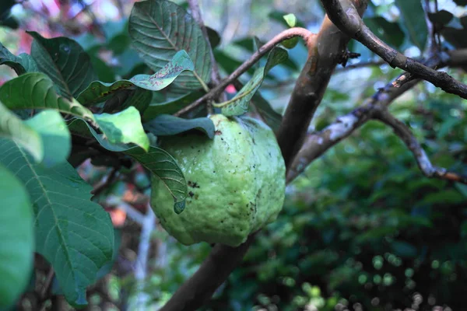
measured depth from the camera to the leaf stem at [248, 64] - 51.5 centimeters
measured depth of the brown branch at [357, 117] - 66.2 centimeters
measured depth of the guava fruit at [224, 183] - 47.3 centimeters
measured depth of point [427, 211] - 83.2 centimeters
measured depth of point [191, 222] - 47.6 centimeters
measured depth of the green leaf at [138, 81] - 43.6 centimeters
